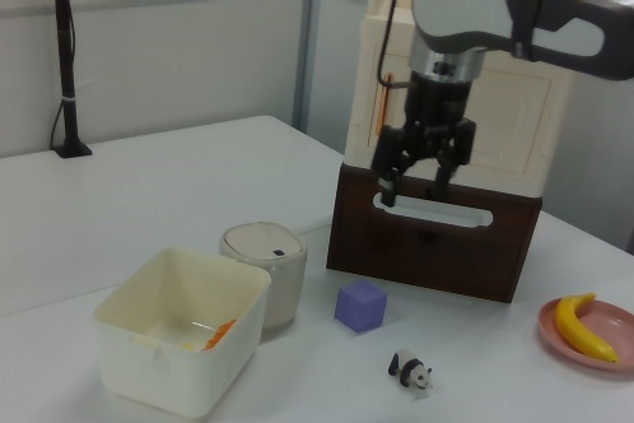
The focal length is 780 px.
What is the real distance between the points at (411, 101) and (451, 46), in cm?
17.2
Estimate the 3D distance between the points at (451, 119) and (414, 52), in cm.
8.9
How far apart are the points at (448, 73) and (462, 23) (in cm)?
15.5
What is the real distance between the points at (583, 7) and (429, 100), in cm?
27.6
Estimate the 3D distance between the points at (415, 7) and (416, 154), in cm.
21.9
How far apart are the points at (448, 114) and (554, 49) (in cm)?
24.9
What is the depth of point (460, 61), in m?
0.888
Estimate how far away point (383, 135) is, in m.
0.947
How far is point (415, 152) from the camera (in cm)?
96.1
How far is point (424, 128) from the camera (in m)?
0.954
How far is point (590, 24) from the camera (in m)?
0.654
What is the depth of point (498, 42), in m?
0.722
